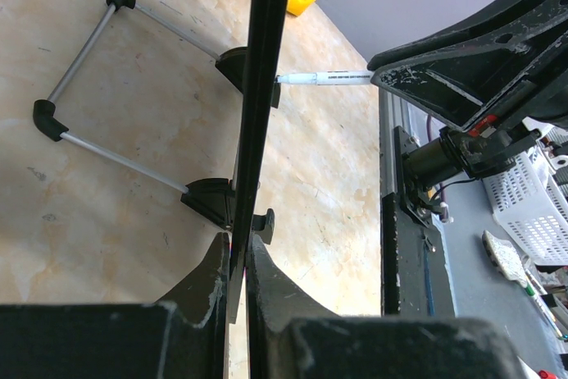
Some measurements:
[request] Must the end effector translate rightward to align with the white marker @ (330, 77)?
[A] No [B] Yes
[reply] B
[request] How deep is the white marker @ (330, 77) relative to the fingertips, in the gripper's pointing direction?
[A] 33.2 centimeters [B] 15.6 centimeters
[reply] B
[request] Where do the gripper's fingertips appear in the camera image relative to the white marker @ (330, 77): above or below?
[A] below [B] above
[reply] A
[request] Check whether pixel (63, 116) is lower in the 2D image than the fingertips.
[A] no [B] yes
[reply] A
